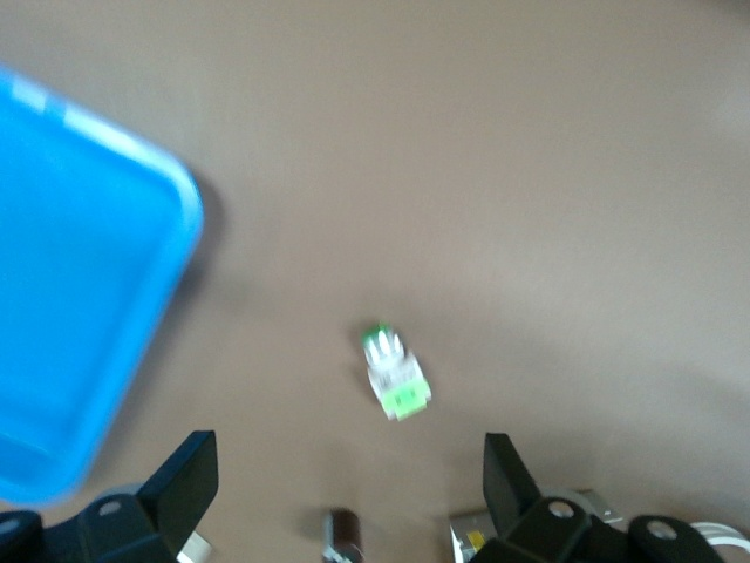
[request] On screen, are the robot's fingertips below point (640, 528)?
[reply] No.
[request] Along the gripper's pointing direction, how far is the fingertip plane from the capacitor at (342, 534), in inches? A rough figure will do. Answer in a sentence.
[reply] Along where the gripper points, the separation between its tips and the capacitor at (342, 534) is 6 inches.
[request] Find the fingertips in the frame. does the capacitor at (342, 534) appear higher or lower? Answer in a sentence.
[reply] In the frame, the capacitor at (342, 534) appears lower than the fingertips.
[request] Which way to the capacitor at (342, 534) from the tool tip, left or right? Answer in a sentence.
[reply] The side of the gripper that the capacitor at (342, 534) is on is the left.
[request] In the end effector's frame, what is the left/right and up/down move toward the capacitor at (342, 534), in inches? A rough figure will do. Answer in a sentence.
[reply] Aligning the claw with the capacitor at (342, 534) in the gripper's frame takes 1 inch left and 5 inches down.
